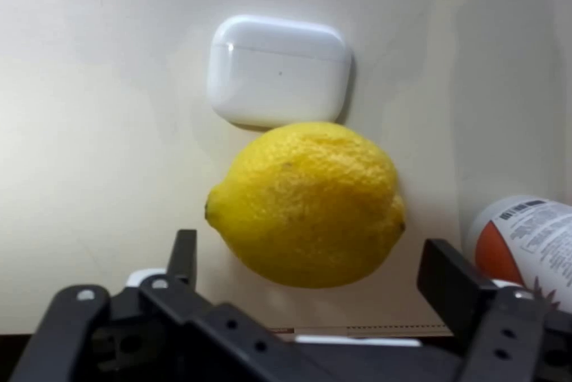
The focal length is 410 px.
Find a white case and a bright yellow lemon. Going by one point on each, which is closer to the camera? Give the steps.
White case: pixel (278, 77), depth ~ 17.4 cm
Bright yellow lemon: pixel (308, 206), depth ~ 14.4 cm
Depths: 14.4 < 17.4
Answer: bright yellow lemon
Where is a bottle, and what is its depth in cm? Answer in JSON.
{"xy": [553, 249], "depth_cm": 15.1}
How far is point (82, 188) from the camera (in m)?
0.201
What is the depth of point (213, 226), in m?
0.164
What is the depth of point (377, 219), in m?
0.147
